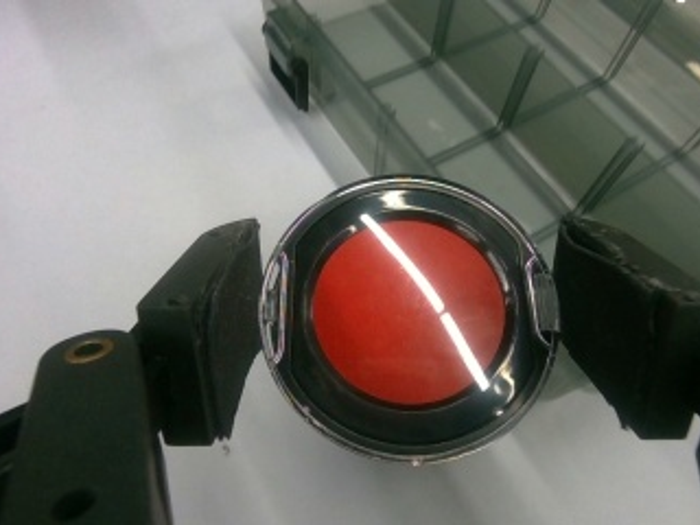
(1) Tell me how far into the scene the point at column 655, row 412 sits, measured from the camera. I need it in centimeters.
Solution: approximately 7.3 centimeters
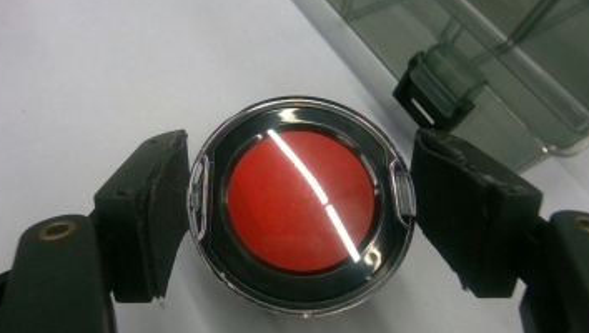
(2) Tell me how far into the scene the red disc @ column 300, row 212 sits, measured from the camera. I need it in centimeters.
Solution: approximately 8.8 centimeters
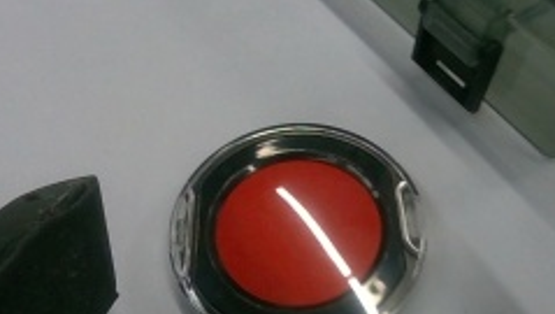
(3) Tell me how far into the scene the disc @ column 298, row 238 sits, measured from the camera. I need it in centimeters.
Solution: approximately 12.1 centimeters
